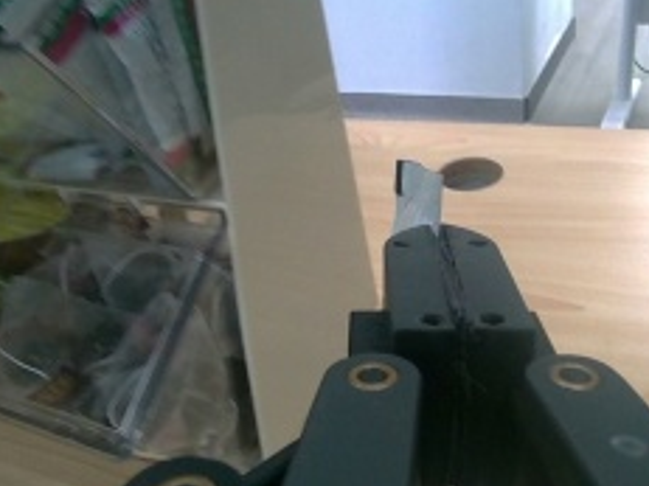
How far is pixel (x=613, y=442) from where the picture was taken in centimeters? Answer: 5.6
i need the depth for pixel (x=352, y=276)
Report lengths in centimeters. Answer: 33.1
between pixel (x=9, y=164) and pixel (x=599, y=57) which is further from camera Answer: pixel (x=599, y=57)
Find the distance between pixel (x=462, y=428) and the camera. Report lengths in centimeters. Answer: 8.0
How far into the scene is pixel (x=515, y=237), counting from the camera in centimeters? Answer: 38.6
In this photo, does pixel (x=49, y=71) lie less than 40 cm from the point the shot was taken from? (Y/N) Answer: Y
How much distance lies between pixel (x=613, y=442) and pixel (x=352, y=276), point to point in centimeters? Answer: 27.5
